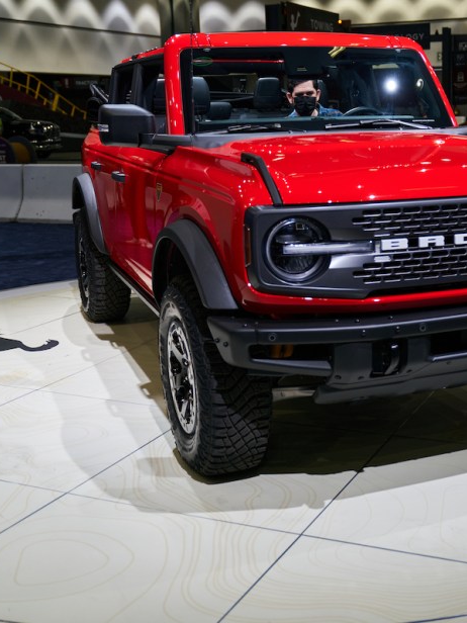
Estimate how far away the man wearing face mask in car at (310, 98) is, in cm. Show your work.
Edge pixels: (288, 115), (342, 115)
Real size: about 28.1 cm
Size in pixels = 342 - 288 = 54 px
Focal length: about 850 px
Distance = focal length * real size / size in pixels = 850 * 28.1 / 54 = 442.3 cm
